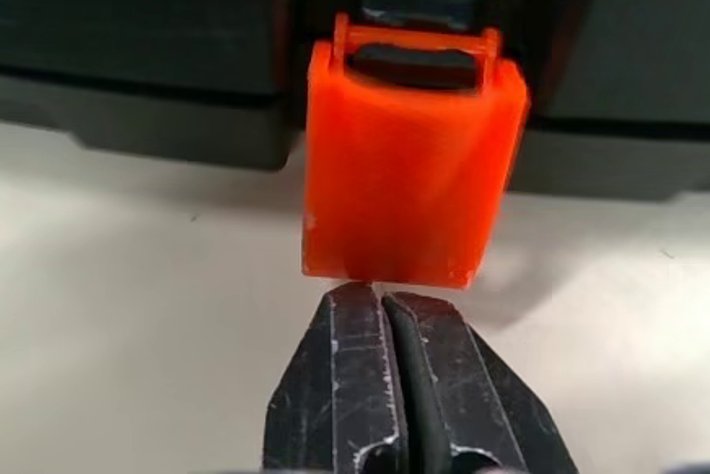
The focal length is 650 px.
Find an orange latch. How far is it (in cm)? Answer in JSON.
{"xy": [419, 160], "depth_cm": 8.5}
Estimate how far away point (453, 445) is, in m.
0.062
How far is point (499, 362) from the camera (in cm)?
7.9
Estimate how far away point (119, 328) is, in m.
0.111
